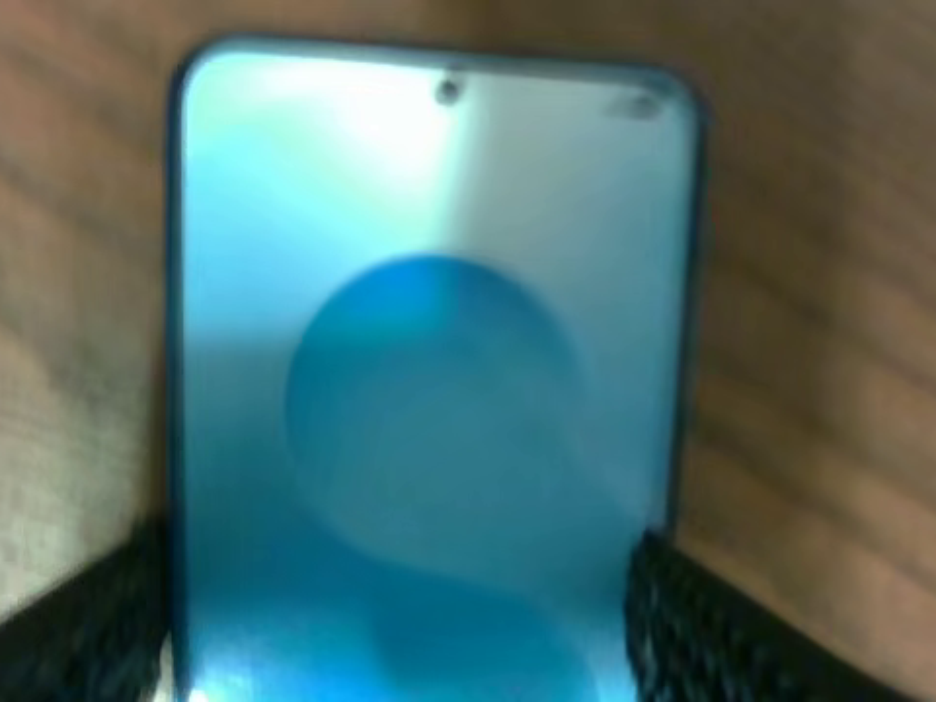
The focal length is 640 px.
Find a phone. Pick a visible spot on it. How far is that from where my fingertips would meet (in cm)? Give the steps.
Where the fingertips would meet: pixel (394, 576), depth ~ 9.5 cm
Phone: pixel (431, 201), depth ~ 8.4 cm
Forward = object depth - fingertip depth = 8.4 - 9.5 = -1.1 cm
Right of the fingertips ~ 0.5 cm
Down from the fingertips ~ -5.4 cm
Distance = sqrt(forward**2 + right**2 + down**2) = sqrt((-1.1)**2 + 0.5**2 + (-5.4)**2) = 5.5 cm
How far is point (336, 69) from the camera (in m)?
0.08
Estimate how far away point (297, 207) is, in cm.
8.2
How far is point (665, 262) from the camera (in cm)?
8.7
